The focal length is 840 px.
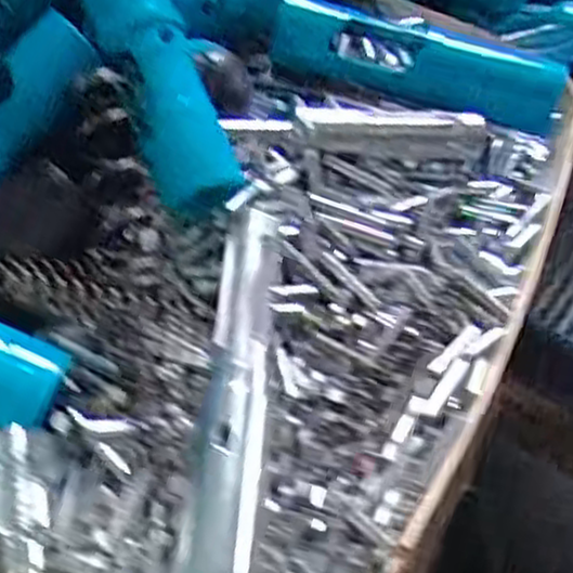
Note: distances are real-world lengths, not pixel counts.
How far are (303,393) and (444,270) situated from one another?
0.078 m

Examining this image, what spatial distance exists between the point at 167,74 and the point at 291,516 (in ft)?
0.504

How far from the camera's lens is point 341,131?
0.334 metres

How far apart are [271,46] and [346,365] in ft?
0.521

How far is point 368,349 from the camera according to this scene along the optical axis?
0.300m

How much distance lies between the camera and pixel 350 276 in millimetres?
309

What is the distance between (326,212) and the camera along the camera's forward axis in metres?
0.319

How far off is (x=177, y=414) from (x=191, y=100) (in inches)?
4.29

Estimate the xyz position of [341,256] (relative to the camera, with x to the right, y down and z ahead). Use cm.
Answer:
(2.1, -1.1, 31.5)

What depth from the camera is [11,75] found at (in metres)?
0.293

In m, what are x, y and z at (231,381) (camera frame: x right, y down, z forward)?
(-0.017, 0.029, 0.252)

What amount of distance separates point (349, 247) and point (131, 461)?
11.6 cm

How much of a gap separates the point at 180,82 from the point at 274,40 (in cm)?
9.5

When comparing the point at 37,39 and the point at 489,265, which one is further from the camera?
the point at 489,265

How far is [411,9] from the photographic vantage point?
1.465 ft

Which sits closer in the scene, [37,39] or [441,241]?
[37,39]

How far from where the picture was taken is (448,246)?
0.334 metres

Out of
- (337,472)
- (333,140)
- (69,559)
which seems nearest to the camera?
(69,559)

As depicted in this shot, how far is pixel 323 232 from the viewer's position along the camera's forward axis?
31.6cm

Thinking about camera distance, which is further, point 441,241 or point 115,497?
point 441,241

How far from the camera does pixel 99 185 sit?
0.946ft

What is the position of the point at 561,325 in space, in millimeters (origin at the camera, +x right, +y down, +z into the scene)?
(219, 32, 669)

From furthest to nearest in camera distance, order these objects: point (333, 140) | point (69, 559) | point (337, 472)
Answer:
point (333, 140) > point (337, 472) > point (69, 559)
